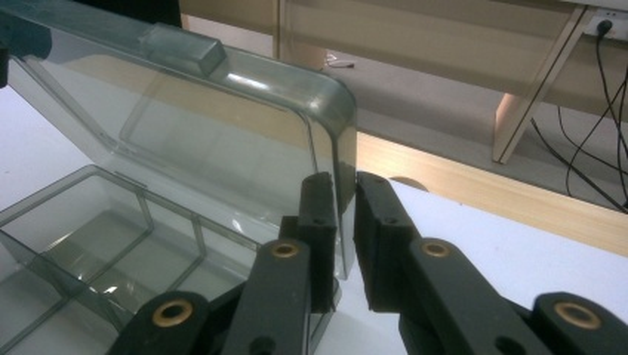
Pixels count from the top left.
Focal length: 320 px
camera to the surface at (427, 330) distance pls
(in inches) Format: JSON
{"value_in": 2.5}
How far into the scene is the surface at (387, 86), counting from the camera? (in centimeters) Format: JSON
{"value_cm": 209.5}
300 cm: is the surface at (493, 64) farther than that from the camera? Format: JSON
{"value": false}
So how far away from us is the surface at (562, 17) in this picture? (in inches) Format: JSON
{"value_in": 44.9}
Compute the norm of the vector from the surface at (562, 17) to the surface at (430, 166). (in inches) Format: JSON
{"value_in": 48.1}
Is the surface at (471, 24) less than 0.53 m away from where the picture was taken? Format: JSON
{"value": false}
